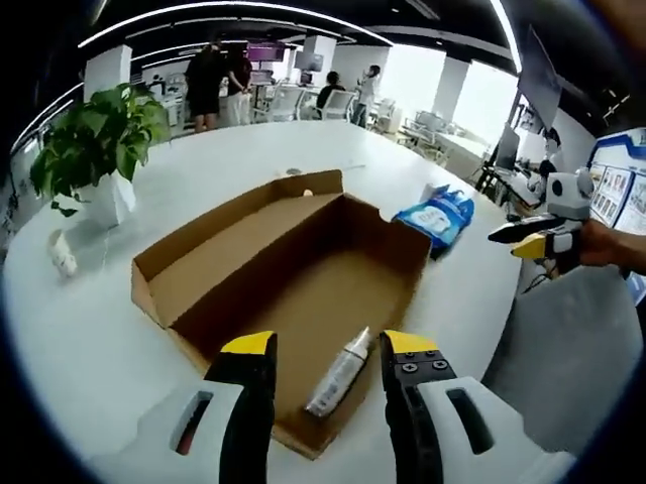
Which one is more in the foreground, the spot at (x=347, y=259) or the spot at (x=385, y=208)? -> the spot at (x=347, y=259)
What's the range from the camera to the spot at (x=184, y=375)? -> 163mm
How much is the distance from the spot at (x=347, y=259) to the spot at (x=184, y=375)? -> 290mm
Which is nearer to the camera, would you say: the spot at (x=469, y=101) or the spot at (x=506, y=269)? -> the spot at (x=506, y=269)
Along the viewing direction, how far away is the spot at (x=497, y=127)? -> 2954mm
What's the camera's distance to the spot at (x=293, y=199)? -> 361mm
Estimate the distance that separates the spot at (x=293, y=199) and the spot at (x=497, y=127). -> 4950mm
how far away is the spot at (x=469, y=101) from the spot at (x=506, y=269) -> 4840mm
